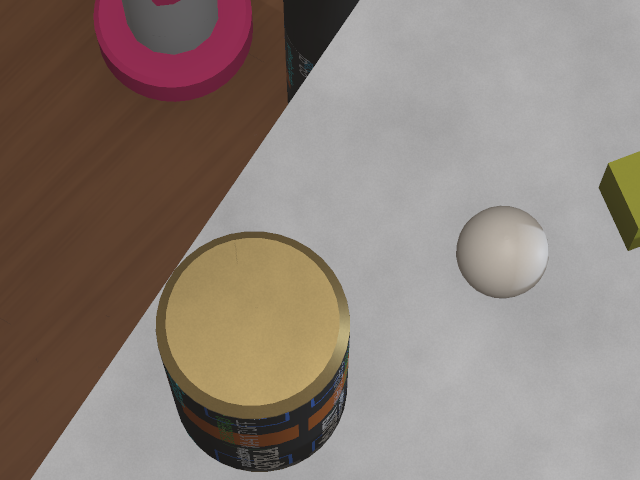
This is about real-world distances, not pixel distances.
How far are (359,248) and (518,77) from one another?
109 millimetres

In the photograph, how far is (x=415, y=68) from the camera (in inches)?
35.79

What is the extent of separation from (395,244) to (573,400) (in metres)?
0.103

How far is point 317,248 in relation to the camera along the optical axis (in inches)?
34.76

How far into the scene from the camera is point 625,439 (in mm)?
856

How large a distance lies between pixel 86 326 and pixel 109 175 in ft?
0.370

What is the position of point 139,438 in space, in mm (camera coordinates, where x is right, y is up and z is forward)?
(-77, -85, 857)

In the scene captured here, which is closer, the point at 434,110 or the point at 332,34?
the point at 434,110

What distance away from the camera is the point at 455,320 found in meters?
0.873

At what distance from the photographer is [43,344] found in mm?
1396

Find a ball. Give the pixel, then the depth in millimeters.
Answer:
[502, 252], 841 millimeters

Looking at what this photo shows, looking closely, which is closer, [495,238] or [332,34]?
[495,238]

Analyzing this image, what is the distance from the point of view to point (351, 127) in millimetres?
900

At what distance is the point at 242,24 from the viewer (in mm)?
1432

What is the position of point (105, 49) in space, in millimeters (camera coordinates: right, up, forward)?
(-153, 136, 1429)

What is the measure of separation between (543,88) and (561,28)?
31mm

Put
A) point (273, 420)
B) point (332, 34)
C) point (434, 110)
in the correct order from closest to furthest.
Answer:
point (273, 420) < point (434, 110) < point (332, 34)

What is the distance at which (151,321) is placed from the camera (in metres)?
0.873
